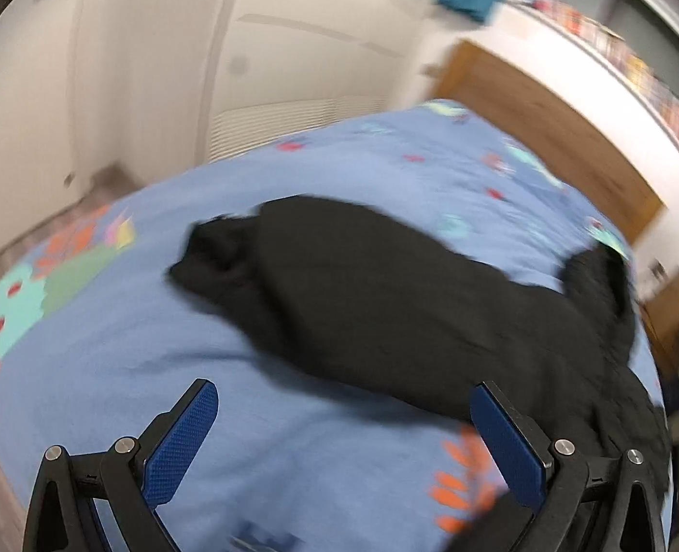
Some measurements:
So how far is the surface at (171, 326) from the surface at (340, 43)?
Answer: Somewhere around 45.0in.
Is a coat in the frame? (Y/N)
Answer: Y
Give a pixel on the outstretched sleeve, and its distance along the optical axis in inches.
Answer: (222, 261), 8.6in
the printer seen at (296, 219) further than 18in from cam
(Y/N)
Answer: There isn't a printer in this view.
